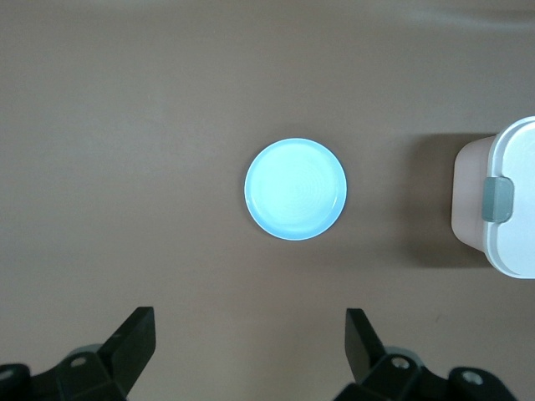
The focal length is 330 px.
Q1. Quick check: width of the blue plate at (296, 185)?
A1. Roughly 18.5 centimeters.

Q2. Camera-to-blue plate at (296, 185) range?
A2. Roughly 60.2 centimeters.

